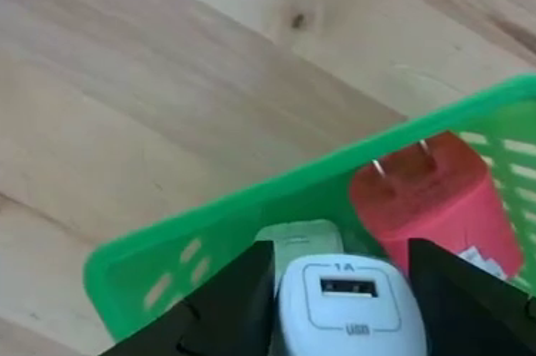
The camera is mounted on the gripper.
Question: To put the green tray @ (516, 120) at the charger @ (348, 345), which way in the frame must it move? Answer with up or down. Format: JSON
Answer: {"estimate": "down"}

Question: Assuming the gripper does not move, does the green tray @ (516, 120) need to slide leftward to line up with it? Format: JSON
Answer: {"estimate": true}

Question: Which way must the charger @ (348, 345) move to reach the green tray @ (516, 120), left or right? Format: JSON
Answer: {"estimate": "right"}

